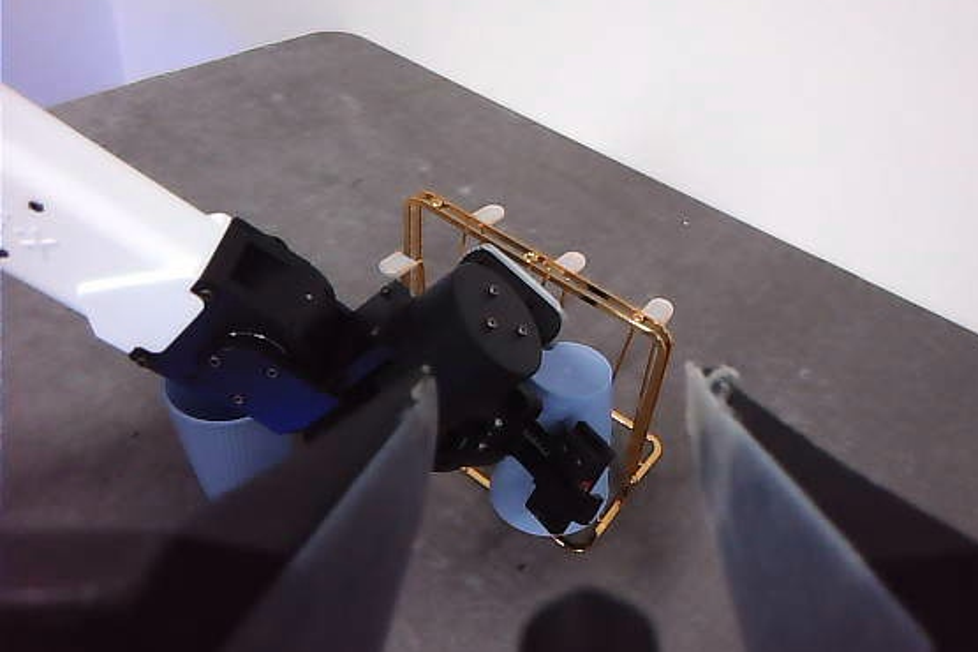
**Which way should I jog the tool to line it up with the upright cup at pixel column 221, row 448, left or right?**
Left, no doubt.

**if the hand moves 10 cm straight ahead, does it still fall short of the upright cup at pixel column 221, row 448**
yes

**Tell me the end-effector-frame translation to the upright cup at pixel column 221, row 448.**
It's 21.7 cm left, 22.5 cm down and 30.2 cm forward in the gripper's frame.

